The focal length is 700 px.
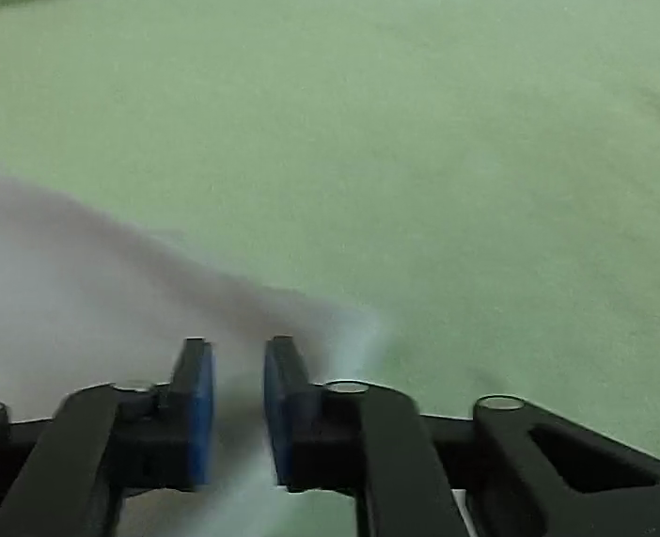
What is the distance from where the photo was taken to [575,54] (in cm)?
37.7

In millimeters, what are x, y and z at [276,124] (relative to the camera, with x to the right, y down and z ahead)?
(-24, -66, 320)

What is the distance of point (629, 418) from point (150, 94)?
26.8cm

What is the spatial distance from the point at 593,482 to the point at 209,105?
0.948 feet

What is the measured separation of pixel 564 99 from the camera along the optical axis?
1.112 feet

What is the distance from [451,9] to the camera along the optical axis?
0.422m

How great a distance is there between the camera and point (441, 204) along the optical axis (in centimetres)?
27.9

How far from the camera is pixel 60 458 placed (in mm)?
76

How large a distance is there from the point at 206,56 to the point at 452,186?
16.9 cm

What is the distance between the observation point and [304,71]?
360 millimetres

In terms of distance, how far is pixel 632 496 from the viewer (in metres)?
0.070

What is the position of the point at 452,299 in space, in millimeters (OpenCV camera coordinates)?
(42, 11, 241)

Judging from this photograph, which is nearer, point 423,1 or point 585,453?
point 585,453

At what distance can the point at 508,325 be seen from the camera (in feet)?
0.761

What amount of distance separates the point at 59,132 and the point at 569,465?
294 millimetres

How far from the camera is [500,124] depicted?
12.66 inches

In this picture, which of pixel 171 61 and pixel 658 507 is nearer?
pixel 658 507

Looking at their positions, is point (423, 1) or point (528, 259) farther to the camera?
point (423, 1)

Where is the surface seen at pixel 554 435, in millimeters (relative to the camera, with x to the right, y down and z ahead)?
(30, 22, 89)

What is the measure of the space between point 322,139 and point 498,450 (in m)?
0.242

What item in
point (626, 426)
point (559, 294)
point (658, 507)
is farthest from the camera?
point (559, 294)

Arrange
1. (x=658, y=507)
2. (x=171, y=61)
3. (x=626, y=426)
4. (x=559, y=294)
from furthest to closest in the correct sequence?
(x=171, y=61)
(x=559, y=294)
(x=626, y=426)
(x=658, y=507)

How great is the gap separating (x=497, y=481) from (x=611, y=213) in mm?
216
